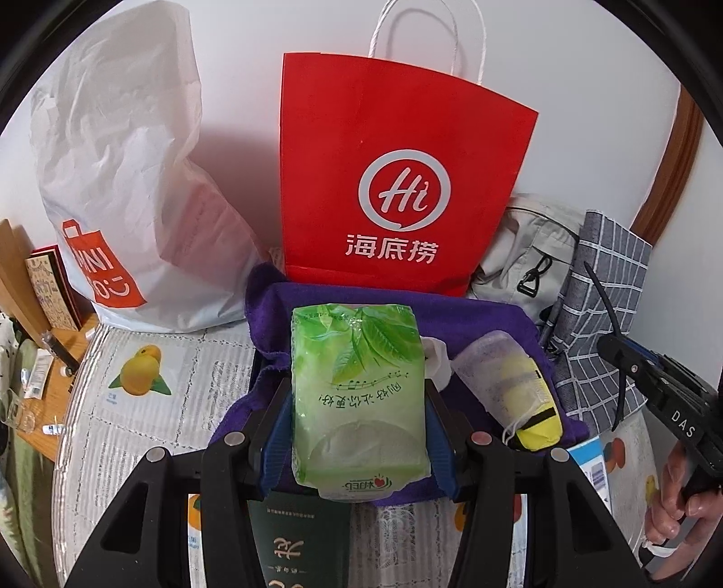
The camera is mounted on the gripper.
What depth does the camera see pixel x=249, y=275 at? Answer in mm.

287

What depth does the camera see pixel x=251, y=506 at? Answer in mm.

139

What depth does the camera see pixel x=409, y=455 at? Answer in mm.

90

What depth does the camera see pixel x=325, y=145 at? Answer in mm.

197

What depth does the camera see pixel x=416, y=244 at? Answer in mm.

275

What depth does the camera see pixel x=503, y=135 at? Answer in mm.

184

